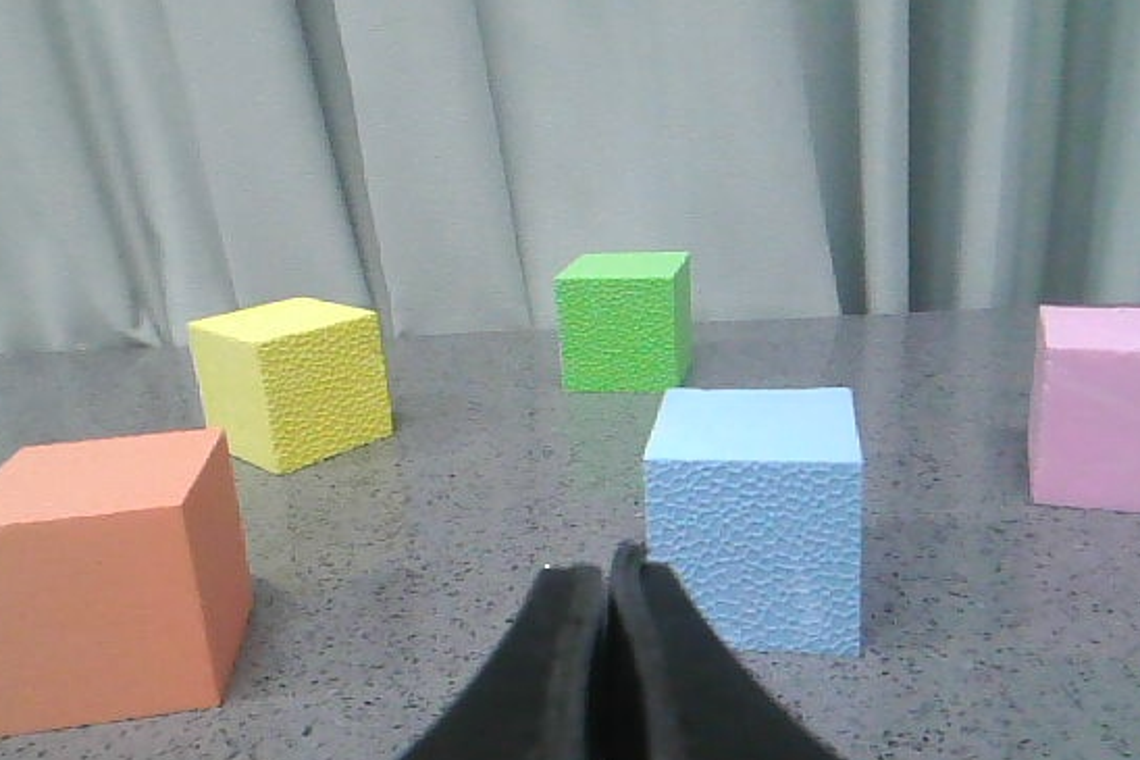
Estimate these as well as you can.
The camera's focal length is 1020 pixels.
Question: Using top-left origin pixel coordinates, which of the orange cube at <94, 561> or the yellow cube at <294, 380> has the minimum vertical coordinate?
Answer: The yellow cube.

Question: If the smooth block at <752, 471> swapped spots with whatever lies at the centre of the frame, would the centre item head left or right?
Answer: Right.

Question: Seen from the camera, does reaching the orange cube at <94, 561> from its right put the hand between the smooth block at <752, 471> and the orange cube at <94, 561>?
Answer: Yes.

